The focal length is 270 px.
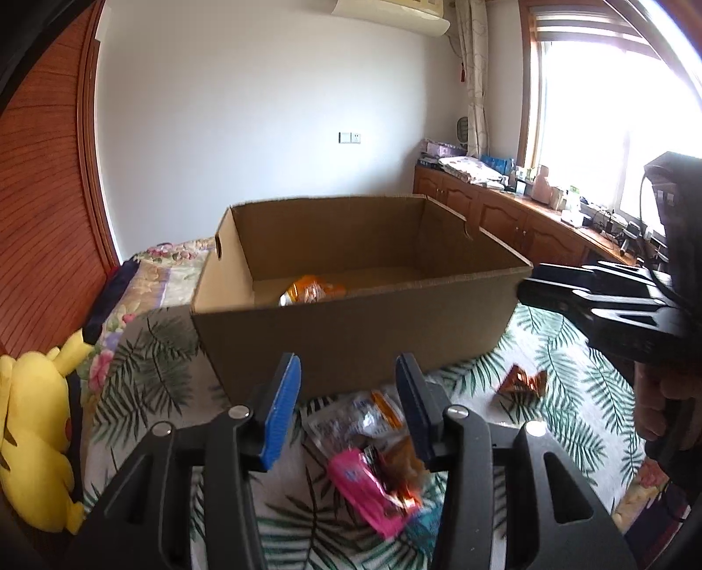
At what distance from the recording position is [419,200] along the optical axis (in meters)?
0.404

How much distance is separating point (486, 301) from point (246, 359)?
211 millimetres

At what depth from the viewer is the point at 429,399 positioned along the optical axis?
85 millimetres

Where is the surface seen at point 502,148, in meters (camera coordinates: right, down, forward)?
(1.136, -1.063, 1.562)

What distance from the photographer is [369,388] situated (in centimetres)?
25.4

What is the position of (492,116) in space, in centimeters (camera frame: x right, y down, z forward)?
(108.7, -133.4, 152.0)

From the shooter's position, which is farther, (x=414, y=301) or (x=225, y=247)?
(x=225, y=247)

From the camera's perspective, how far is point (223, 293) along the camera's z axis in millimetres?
231

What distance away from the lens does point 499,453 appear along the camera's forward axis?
0.206 feet

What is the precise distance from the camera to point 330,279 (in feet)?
1.366

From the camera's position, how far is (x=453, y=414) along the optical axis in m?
0.075

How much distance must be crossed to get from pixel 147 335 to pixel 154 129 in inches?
72.00

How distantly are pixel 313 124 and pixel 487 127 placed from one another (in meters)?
1.308

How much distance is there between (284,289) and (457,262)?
0.249m

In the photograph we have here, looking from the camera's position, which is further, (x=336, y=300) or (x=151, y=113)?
(x=151, y=113)

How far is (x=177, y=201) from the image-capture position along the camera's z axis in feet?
5.205

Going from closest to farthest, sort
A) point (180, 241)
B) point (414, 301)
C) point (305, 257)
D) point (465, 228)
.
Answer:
point (414, 301) < point (465, 228) < point (305, 257) < point (180, 241)
